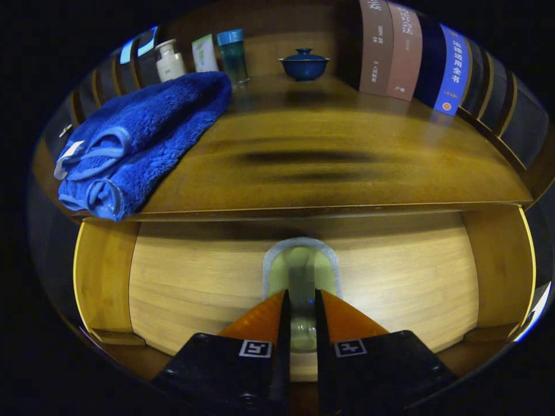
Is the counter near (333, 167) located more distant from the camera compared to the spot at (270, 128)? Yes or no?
no
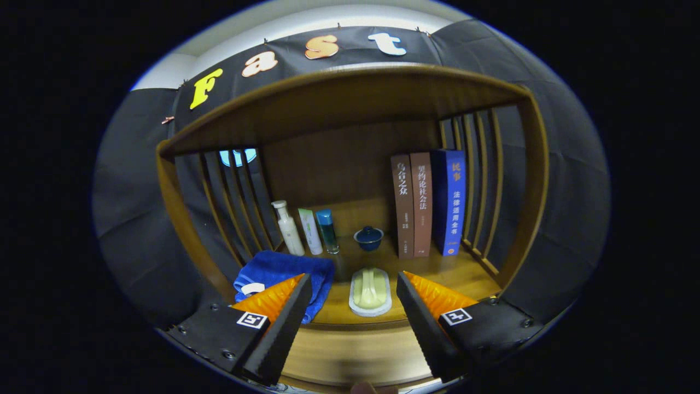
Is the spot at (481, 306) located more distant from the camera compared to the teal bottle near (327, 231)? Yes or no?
no
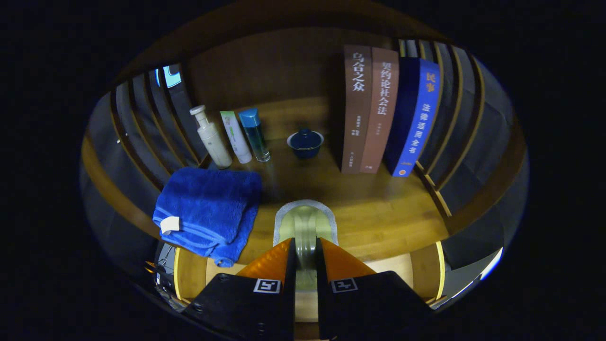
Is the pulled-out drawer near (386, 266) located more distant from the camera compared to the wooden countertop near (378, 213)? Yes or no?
no
